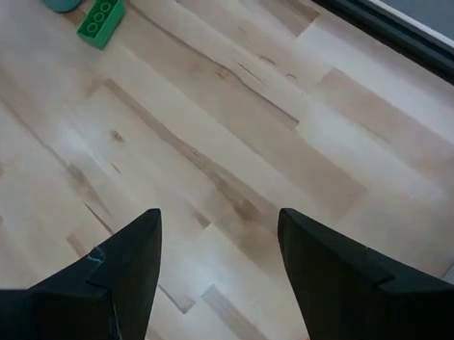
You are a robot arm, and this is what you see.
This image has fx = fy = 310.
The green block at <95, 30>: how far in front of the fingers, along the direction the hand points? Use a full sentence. Counting only the direction the gripper points, the green block at <95, 30> is ahead of the jaw tips by 0.336 m.
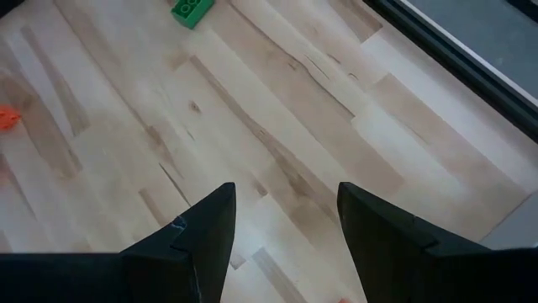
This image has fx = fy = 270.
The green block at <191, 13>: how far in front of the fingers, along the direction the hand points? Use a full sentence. Counting only the direction the gripper points, the green block at <191, 13> is ahead of the jaw tips by 0.335 m.
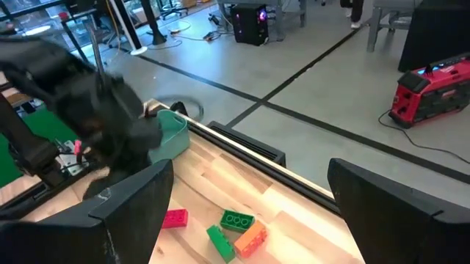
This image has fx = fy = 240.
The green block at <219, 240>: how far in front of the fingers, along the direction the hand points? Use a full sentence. Counting only the direction the gripper points, the green block at <219, 240> is ahead of the jaw tips by 0.245 m.
